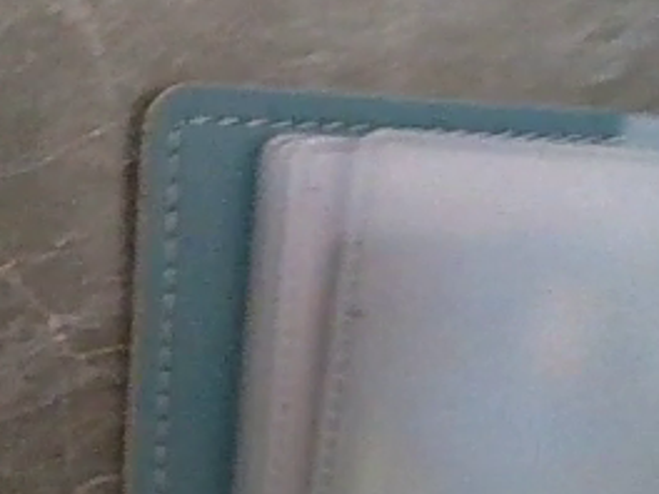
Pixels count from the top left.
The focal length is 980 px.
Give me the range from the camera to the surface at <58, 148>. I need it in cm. 10.4
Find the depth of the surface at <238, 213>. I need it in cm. 11.3
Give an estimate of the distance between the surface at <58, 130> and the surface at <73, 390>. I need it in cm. 2.9
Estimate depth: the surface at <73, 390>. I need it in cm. 10.8
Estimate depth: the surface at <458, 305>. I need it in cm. 11.3
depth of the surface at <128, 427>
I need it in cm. 11.1
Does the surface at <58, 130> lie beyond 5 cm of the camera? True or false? True
